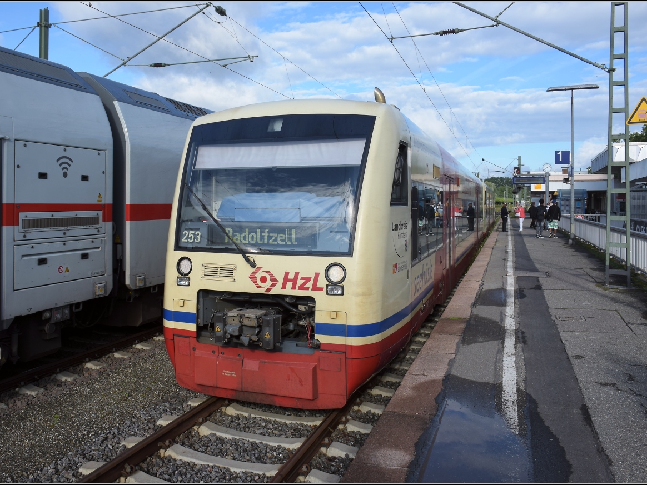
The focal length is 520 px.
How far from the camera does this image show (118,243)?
725 cm

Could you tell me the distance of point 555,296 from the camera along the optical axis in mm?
9767

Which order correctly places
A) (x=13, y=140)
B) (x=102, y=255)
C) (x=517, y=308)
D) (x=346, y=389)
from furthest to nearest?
(x=517, y=308), (x=102, y=255), (x=13, y=140), (x=346, y=389)

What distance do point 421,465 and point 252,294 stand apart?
2175 mm

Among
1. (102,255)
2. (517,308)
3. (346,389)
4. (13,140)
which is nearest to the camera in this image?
(346,389)

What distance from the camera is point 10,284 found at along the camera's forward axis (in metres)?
5.54

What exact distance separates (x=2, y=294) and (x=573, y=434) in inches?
221

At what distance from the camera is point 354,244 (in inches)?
184

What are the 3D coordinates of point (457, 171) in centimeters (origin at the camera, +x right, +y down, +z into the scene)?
(304, -160, 1187)

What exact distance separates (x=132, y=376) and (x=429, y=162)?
4785 millimetres

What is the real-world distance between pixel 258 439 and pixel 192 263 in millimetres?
1788

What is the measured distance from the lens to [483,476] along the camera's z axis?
367cm

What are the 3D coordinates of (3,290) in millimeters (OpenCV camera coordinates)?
(-3338, 504, 5462)

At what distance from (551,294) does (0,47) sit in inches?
375

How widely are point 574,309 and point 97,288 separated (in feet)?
24.0

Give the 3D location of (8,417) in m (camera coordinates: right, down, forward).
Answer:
(-3.09, 1.72, 5.13)

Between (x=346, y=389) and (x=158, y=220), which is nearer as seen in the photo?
(x=346, y=389)

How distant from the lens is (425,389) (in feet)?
17.3

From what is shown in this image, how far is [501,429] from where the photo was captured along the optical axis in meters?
4.38

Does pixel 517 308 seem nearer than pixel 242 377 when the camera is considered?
No

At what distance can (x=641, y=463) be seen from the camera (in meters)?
3.80

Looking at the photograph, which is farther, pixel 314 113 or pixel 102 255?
pixel 102 255

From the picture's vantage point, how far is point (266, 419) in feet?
16.4
